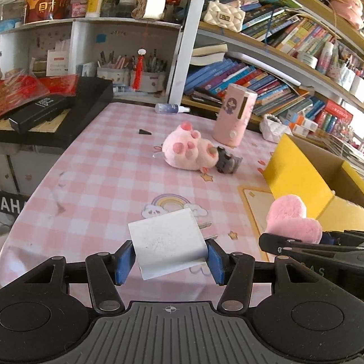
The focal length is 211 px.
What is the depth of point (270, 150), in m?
0.617
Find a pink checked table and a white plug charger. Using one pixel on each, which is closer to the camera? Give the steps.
Pink checked table: at (103, 173), depth: about 36.0 cm
White plug charger: at (167, 241), depth: about 13.7 cm
Comparison: 13.7 < 36.0
Answer: white plug charger
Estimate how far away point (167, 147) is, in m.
0.384
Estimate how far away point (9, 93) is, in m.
0.479
